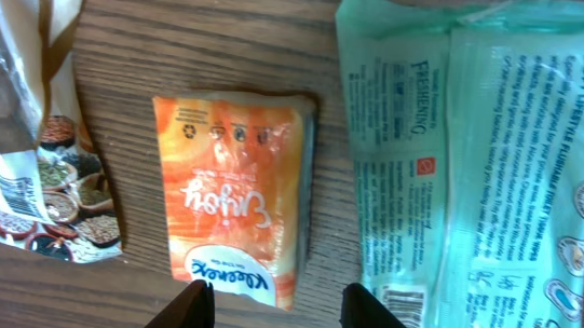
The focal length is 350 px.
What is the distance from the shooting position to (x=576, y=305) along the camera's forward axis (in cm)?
10.4

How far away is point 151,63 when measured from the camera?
0.138m

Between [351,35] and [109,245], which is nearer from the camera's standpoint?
[351,35]

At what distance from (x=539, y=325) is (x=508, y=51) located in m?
0.088

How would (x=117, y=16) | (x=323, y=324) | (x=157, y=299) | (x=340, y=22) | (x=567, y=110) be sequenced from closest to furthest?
(x=567, y=110) < (x=340, y=22) < (x=117, y=16) < (x=323, y=324) < (x=157, y=299)

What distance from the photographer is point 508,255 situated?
0.342ft

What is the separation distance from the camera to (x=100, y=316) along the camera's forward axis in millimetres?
196

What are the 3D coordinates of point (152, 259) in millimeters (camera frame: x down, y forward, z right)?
(48, 172, -70)

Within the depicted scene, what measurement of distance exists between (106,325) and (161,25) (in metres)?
0.171

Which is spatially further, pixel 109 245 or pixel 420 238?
pixel 109 245

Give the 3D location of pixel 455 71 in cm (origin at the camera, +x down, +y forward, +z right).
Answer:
(-2.3, 8.9, 4.1)

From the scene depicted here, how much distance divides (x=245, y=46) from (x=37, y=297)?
201mm

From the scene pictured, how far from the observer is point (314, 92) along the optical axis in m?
0.127

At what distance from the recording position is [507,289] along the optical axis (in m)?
0.110

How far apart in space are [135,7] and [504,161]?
0.443 ft

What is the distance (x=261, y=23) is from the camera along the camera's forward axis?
123 mm

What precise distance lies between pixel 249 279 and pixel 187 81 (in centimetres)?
8.0

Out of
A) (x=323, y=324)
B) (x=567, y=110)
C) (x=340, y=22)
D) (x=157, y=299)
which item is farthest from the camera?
(x=157, y=299)

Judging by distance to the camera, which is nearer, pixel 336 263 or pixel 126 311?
pixel 336 263

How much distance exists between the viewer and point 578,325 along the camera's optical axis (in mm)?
107

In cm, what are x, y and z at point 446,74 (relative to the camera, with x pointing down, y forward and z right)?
(-2.3, 9.0, 3.9)

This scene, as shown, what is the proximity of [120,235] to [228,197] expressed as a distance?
0.291 ft

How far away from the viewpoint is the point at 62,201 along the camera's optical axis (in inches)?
5.72
